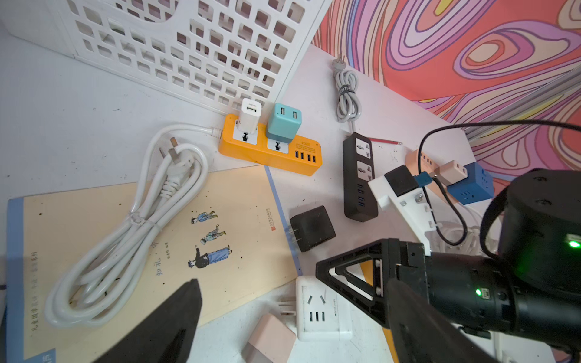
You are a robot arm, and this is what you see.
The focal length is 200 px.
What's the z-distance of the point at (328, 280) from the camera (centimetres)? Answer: 21.2 centimetres
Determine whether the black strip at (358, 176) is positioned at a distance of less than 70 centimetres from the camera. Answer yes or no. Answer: yes
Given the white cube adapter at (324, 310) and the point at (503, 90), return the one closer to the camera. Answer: the white cube adapter at (324, 310)
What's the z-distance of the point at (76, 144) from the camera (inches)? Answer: 8.9 inches
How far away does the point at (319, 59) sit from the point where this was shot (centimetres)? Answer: 50.8 centimetres
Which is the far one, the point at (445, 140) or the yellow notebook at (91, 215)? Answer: the point at (445, 140)
